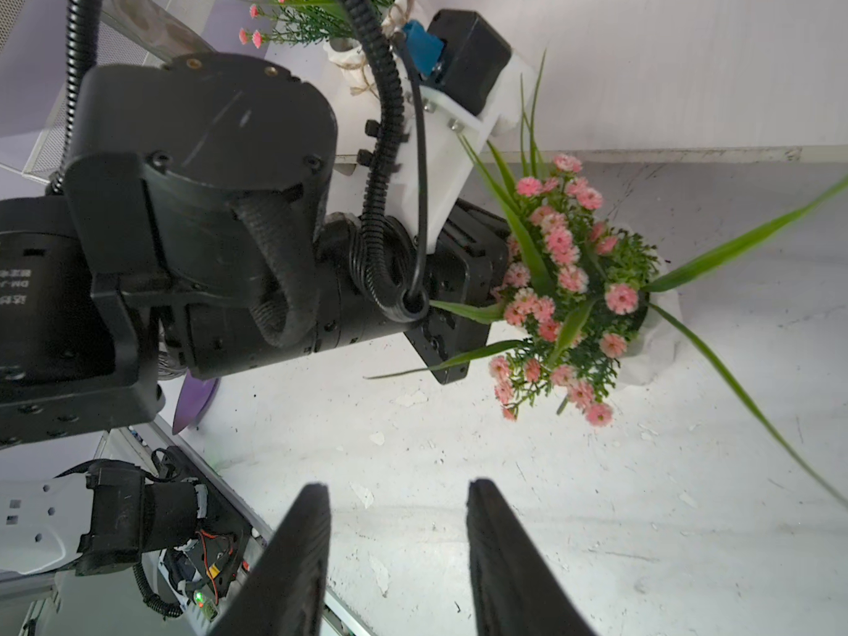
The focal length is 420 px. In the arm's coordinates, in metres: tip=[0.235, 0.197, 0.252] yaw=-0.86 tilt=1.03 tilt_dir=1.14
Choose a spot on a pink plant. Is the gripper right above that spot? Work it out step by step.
Pink plant: at (620, 294)
Going straight down, the gripper lands at: (606, 486)
Offset right in the image ≈ 0.045 m
Offset up in the image ≈ 0.069 m
Image right, in the arm's axes = (cos(yaw), sin(yaw)) = (cos(-0.86), sin(-0.86)) = (0.652, -0.758)
Image up, in the arm's axes = (-sin(yaw), cos(yaw)) = (0.758, 0.652)
Move = offset right × image right + offset up × image up = 0.045 × (0.652, -0.758) + 0.069 × (0.758, 0.652) = (0.082, 0.011) m
New position = tip + move = (0.235, 0.197) + (0.082, 0.011) = (0.317, 0.208) m
Distance to move = √(0.082² + 0.011²) = 0.083 m
Lined up (within 0.02 m)? 0.083 ≥ 0.02, so no
